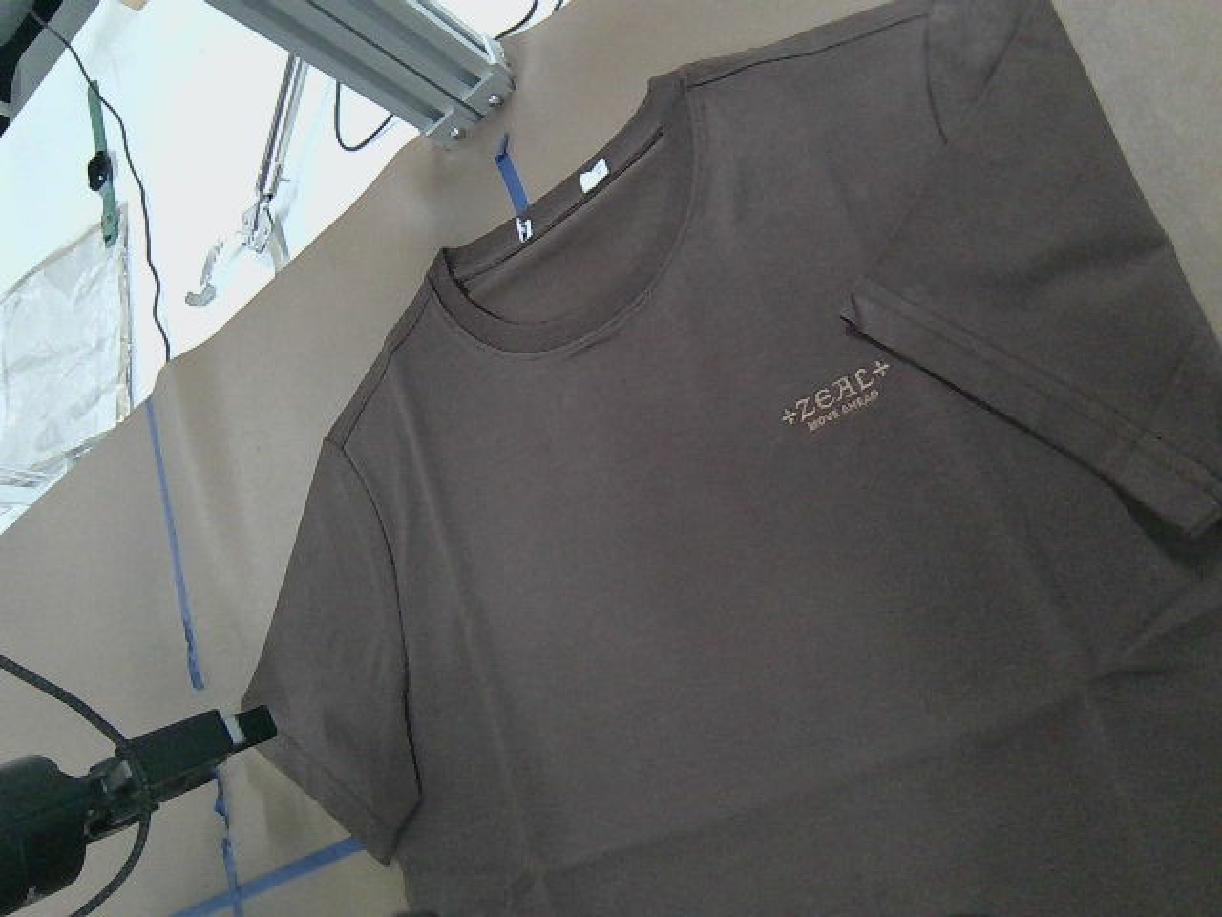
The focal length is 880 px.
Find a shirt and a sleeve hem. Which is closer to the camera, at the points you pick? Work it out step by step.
Shirt: pixel (757, 562), depth ≈ 42.0 cm
Sleeve hem: pixel (1100, 438), depth ≈ 34.5 cm
Comparison: 34.5 < 42.0
Answer: sleeve hem
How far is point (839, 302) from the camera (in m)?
0.415
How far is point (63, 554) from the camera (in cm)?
78.9
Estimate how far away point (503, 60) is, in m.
0.537
